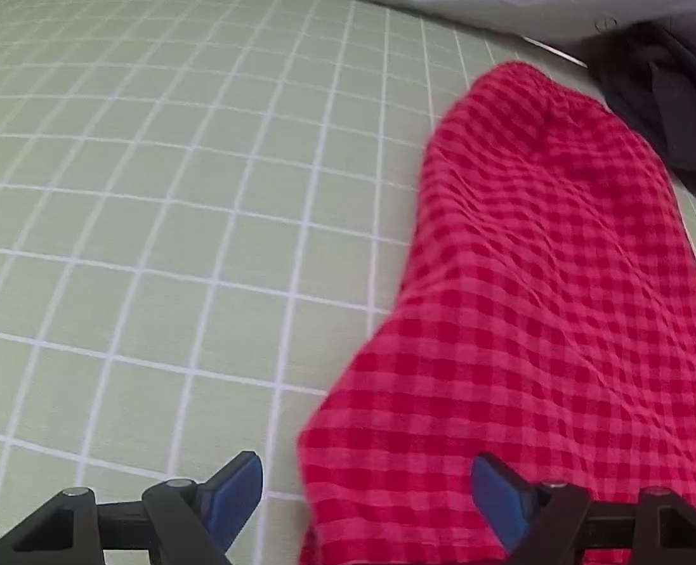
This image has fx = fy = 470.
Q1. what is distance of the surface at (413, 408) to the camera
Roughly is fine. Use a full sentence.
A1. In this image, the depth of the surface at (413, 408) is roughly 17 centimetres.

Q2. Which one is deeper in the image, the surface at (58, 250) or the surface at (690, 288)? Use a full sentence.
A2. From the camera's viewpoint, the farther of the surface at (690, 288) and the surface at (58, 250) is the surface at (690, 288).

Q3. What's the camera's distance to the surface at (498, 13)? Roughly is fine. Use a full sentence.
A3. From where the picture was taken, the surface at (498, 13) is about 45 centimetres away.

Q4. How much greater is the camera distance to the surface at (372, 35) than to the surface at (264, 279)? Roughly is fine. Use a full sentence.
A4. The surface at (372, 35) is more remote from the camera than the surface at (264, 279) by 19 centimetres.

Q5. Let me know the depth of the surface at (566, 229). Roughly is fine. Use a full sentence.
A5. The distance between the camera and the surface at (566, 229) comes out to 29 centimetres.

